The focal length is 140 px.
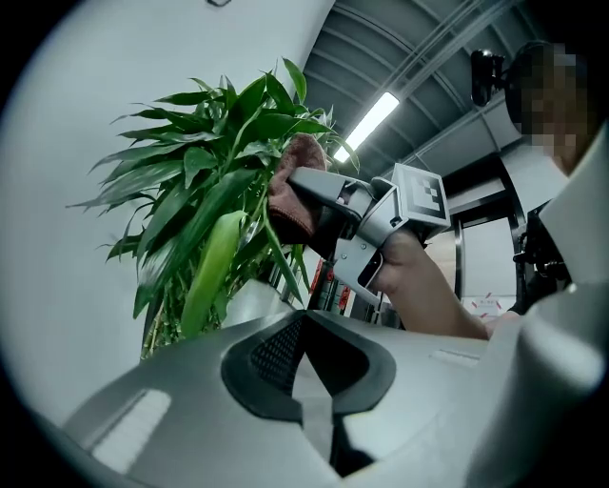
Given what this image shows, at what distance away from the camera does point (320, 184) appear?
15.3 cm

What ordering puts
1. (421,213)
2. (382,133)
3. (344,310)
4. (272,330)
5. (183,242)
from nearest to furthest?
1. (272,330)
2. (421,213)
3. (183,242)
4. (382,133)
5. (344,310)

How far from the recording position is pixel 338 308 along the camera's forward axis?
318.6 centimetres

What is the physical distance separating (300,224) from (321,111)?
0.364m

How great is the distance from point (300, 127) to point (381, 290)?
37.3 cm

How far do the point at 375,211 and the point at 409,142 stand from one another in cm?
236.2

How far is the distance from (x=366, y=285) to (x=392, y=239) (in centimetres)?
5.3

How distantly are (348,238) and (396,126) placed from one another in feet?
7.322

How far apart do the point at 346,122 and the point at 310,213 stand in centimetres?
223.6

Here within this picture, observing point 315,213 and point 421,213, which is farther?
point 315,213

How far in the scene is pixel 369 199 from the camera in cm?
14.1

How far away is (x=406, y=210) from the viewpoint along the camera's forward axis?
0.115 m

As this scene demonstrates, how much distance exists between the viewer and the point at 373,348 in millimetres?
54

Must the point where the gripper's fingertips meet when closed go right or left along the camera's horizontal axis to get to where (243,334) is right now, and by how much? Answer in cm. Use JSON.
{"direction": "left", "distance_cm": 4.1}

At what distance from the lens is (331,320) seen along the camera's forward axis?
85 mm

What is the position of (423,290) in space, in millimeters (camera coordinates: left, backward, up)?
(-125, -120, -51)

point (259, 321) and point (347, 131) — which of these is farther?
point (347, 131)

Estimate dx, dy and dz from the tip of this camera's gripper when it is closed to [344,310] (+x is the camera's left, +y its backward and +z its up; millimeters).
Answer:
(-898, -2798, -1454)

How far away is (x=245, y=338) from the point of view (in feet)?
0.205

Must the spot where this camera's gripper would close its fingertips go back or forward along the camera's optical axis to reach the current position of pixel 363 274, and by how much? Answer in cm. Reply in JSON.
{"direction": "forward", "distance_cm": 3.2}

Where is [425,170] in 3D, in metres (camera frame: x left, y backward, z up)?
(-1.644, -1.469, 0.961)

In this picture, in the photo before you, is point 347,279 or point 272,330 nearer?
point 272,330

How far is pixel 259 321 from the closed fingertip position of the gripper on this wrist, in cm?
4.5

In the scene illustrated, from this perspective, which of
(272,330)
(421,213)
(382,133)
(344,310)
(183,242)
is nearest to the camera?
(272,330)

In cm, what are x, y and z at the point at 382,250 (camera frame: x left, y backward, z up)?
(-7.9, -13.4, -0.9)

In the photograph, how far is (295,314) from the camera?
0.319 feet

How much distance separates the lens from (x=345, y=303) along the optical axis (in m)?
2.979
